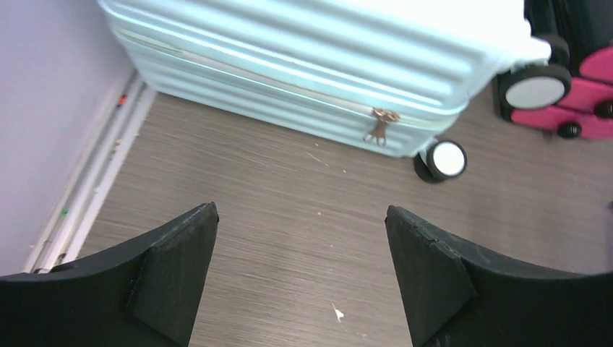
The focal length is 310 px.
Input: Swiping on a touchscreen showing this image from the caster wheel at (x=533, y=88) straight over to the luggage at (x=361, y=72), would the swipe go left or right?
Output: left
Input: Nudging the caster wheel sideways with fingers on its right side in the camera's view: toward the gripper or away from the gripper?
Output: toward the gripper
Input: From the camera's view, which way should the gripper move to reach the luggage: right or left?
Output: right
